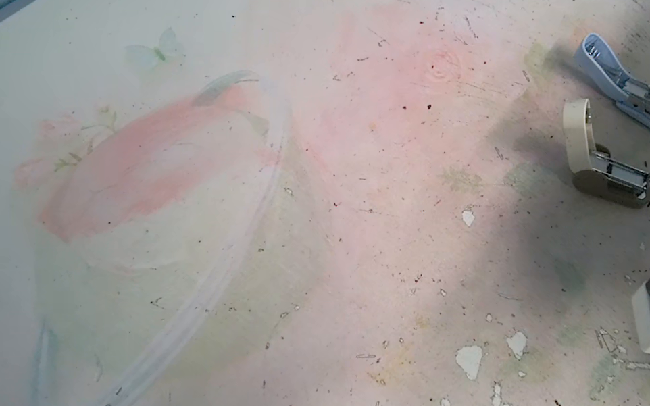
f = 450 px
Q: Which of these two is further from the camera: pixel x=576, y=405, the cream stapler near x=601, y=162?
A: the cream stapler near x=601, y=162
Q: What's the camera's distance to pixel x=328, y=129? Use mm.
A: approximately 378 millimetres
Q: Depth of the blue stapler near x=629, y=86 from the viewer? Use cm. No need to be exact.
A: approximately 35 centimetres
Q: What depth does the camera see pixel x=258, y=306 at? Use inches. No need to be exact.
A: approximately 13 inches
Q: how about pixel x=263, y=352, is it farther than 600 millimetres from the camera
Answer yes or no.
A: no
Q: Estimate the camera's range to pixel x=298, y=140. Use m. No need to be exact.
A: approximately 0.38 metres
